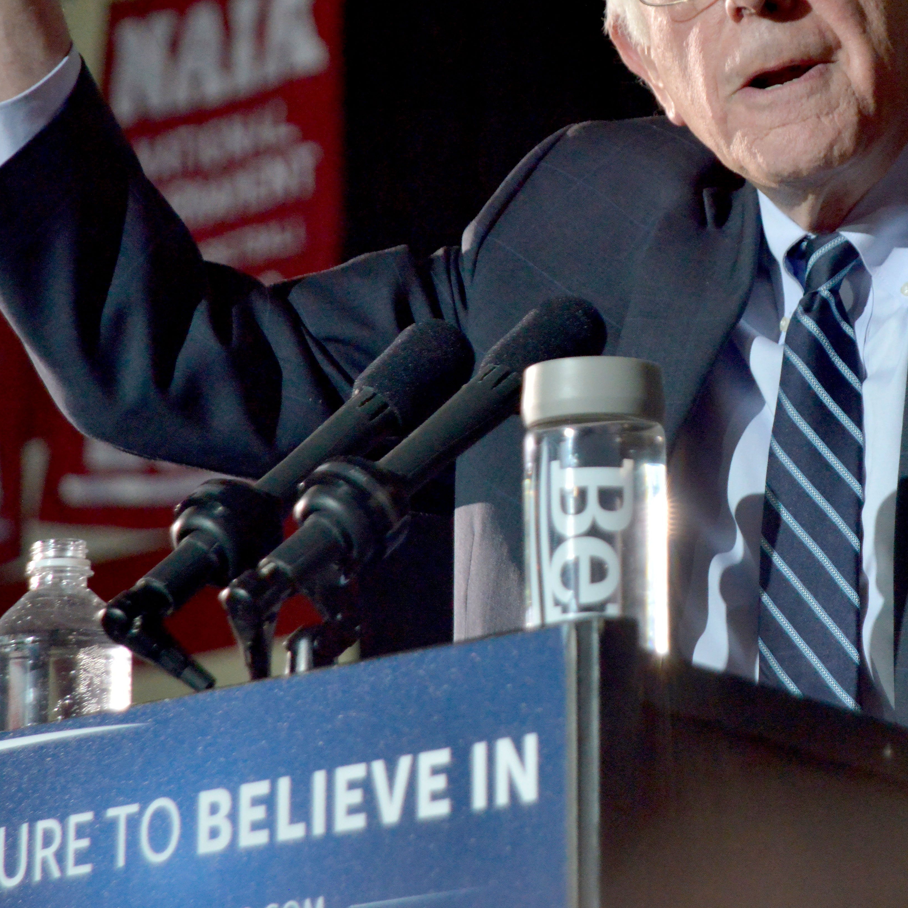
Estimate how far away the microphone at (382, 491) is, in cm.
221.1
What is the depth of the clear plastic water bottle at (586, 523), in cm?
205.3
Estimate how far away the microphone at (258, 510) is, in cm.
231.6
